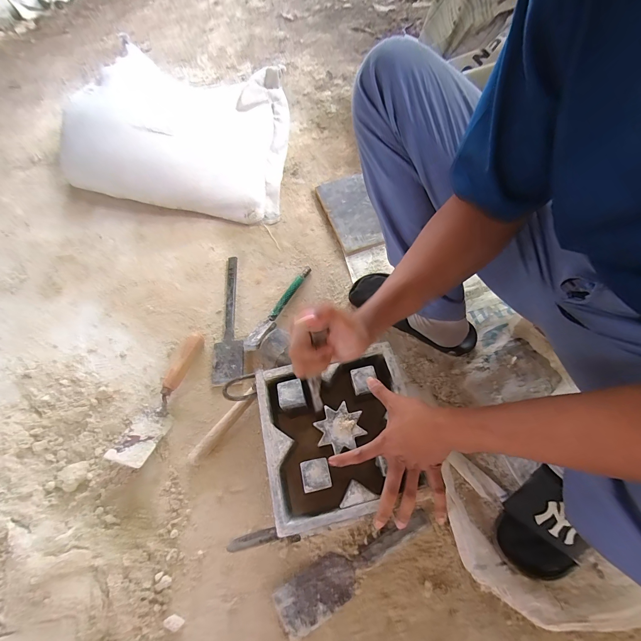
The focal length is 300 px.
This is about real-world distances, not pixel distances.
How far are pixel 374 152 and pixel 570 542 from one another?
64.7cm

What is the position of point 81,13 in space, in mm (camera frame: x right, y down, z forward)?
(-1269, -1628, 1587)

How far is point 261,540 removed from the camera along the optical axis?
42.5 cm

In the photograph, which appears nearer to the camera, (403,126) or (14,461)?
(403,126)

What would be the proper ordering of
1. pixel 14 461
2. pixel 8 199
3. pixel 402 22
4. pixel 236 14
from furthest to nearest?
pixel 236 14 > pixel 402 22 > pixel 8 199 > pixel 14 461

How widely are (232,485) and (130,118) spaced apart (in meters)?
0.884

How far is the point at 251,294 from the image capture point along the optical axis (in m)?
0.715

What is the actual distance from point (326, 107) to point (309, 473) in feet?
3.818

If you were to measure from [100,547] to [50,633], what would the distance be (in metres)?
0.102

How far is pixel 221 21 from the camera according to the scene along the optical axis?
5.111ft

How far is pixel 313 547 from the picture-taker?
495mm

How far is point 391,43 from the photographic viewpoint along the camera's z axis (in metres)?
0.418

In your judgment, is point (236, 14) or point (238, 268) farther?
point (236, 14)

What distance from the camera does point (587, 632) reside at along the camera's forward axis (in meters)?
0.429

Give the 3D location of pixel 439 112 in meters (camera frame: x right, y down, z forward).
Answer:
(0.168, -0.294, 0.424)

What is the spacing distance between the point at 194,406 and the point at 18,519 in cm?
31.3

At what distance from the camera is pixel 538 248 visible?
40.5cm

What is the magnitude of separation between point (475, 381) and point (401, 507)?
0.310m

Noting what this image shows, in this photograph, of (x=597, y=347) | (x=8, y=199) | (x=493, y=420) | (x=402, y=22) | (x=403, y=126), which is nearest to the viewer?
(x=493, y=420)

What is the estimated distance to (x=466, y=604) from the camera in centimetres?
46.1

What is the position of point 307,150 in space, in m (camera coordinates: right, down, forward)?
(-0.042, -0.545, 0.961)

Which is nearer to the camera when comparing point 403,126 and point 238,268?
point 403,126

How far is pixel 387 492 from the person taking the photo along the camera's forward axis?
394 millimetres
